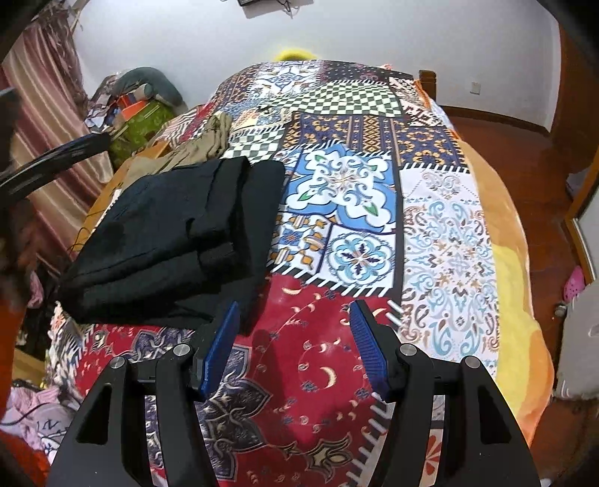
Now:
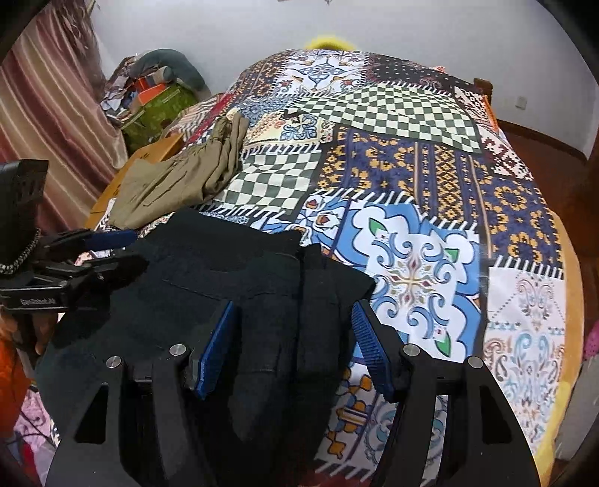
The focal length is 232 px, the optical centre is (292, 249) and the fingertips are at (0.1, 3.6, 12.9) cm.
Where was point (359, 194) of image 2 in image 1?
[309, 145]
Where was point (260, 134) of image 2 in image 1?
[242, 124]
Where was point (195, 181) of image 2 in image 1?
[198, 155]
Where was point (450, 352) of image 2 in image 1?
[377, 213]
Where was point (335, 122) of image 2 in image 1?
[293, 110]
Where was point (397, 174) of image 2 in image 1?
[335, 134]
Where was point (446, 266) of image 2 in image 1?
[364, 169]
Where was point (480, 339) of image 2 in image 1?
[399, 207]
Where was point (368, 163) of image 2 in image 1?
[314, 129]
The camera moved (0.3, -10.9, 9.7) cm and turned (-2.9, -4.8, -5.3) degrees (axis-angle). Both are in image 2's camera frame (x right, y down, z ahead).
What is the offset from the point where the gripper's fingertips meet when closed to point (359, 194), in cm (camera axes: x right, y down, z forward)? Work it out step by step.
Match in image 1: (309, 145)
Lens distortion: too large to triangulate
Estimated depth ≈ 20.0 cm
Right of the camera ≈ 6.0 cm
Down from the camera ≈ -5.0 cm
Offset = (right, down, depth) - fingertips = (6.0, -5.0, 20.0) - (0.1, 3.6, 12.9) = (5.9, -8.6, 7.1) cm
Is that point where the fingertips would close? no
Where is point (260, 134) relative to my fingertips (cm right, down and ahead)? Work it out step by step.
Match in image 1: (242, 124)
Lens distortion: too large to triangulate
Estimated depth ≈ 28.3 cm
Right of the camera ≈ -4.3 cm
Down from the camera ≈ -15.4 cm
Offset = (right, down, depth) - fingertips = (-4.3, -15.4, 28.3) - (0.1, 3.6, 12.9) = (-4.4, -19.0, 15.4) cm
Is that point where the fingertips would close? no
